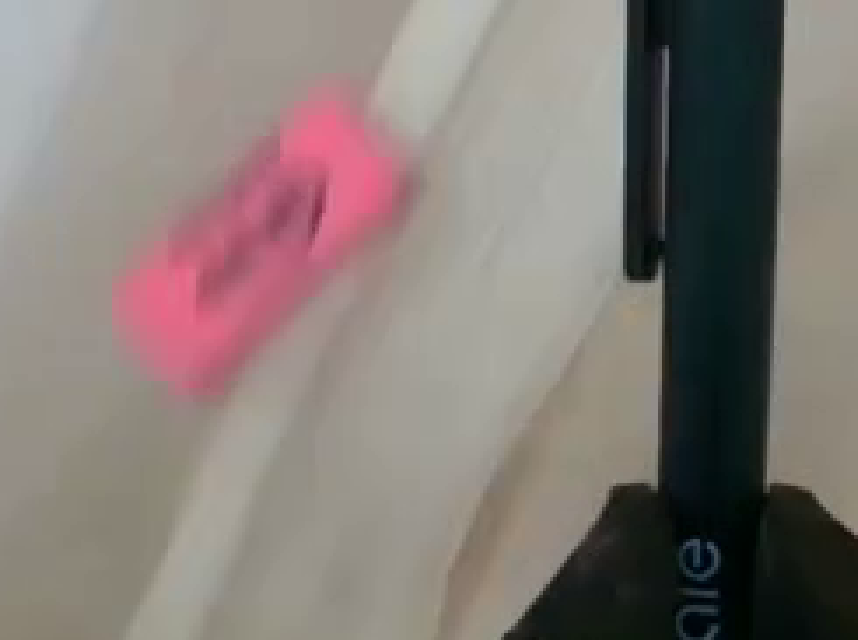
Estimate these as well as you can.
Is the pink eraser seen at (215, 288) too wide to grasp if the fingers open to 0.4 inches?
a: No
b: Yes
b

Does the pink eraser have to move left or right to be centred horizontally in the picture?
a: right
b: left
a

